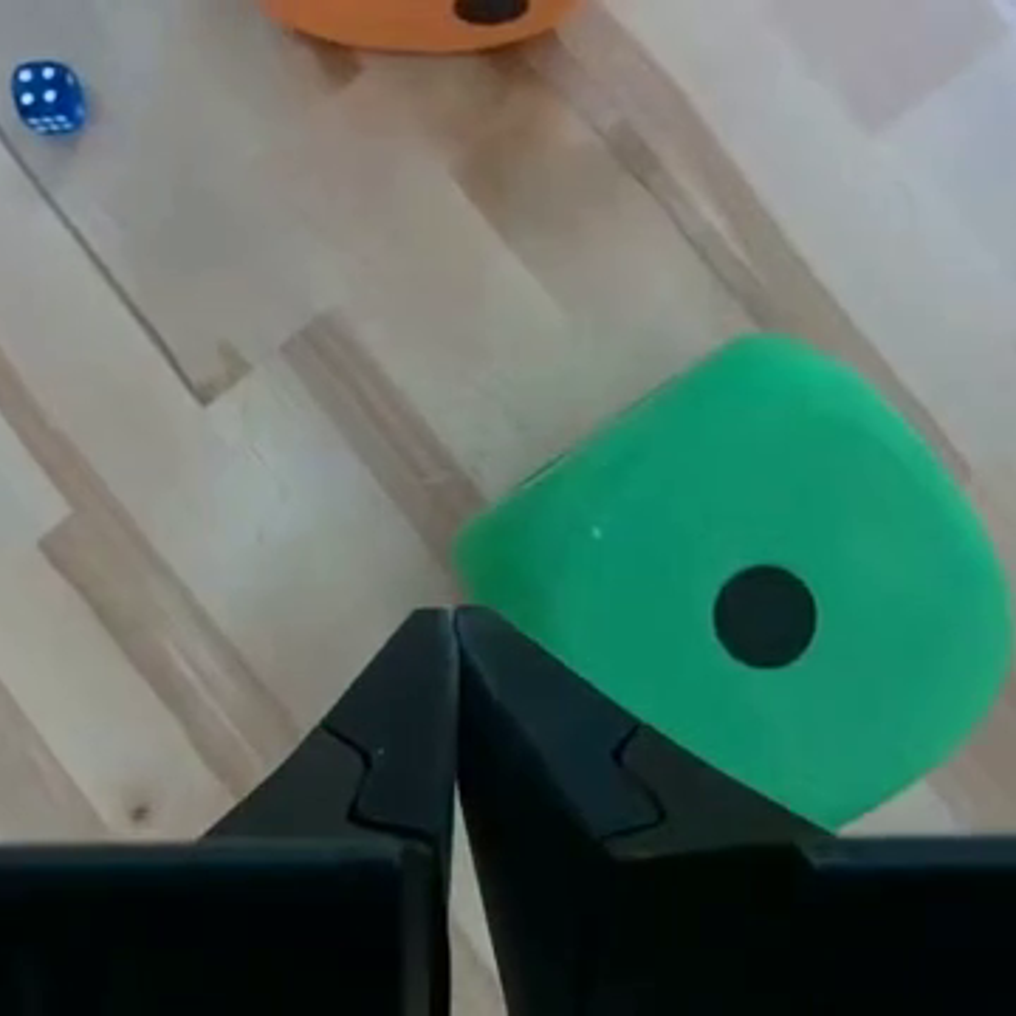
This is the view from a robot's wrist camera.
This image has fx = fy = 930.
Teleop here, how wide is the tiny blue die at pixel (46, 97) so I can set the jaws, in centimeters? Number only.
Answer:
1.8
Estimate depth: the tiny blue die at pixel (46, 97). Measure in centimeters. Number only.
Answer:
23.3
